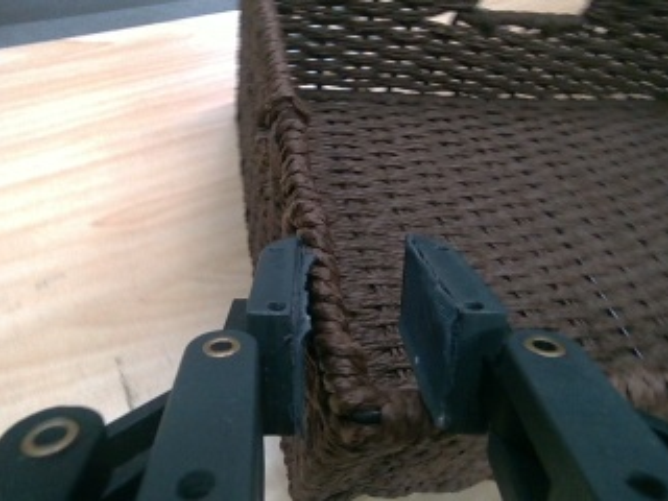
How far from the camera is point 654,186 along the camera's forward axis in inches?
12.78

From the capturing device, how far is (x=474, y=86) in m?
0.341

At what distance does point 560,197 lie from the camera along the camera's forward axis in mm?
302

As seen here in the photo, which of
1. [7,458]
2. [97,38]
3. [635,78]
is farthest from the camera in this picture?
[635,78]

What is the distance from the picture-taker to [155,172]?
26.4cm

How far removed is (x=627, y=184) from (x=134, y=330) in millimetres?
326

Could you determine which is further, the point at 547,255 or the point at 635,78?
the point at 635,78

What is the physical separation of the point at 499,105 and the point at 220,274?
24.9 centimetres

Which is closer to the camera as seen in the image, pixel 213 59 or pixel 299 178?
pixel 299 178

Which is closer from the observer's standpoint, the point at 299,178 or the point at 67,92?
the point at 299,178

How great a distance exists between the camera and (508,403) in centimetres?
7.3

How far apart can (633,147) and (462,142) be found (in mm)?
137

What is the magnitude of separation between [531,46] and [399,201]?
16.4 centimetres

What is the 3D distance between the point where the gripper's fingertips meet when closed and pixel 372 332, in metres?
0.109

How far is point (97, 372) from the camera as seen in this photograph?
19.2cm

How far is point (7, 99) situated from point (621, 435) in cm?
35.3

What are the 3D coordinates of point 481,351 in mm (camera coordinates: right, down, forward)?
(25, 17, 78)

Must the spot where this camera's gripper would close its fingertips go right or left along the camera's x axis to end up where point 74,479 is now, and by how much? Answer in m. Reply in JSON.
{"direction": "left", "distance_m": 0.033}

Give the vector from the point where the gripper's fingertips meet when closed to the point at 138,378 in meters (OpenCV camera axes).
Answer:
(-0.089, 0.049, 0.080)

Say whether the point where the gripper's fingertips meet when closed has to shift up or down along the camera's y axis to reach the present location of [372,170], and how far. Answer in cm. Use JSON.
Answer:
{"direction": "up", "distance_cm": 5.7}

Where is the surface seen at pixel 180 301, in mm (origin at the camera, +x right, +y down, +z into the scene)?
(-76, 25, 218)

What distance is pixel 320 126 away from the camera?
0.293 meters

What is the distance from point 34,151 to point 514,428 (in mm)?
291

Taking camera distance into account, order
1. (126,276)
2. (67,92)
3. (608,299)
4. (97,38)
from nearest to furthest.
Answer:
(126,276) < (608,299) < (67,92) < (97,38)

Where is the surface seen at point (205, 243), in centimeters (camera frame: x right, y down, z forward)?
(-6.9, -0.4, 24.1)

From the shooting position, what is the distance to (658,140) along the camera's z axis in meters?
0.355

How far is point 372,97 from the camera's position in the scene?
32.2cm
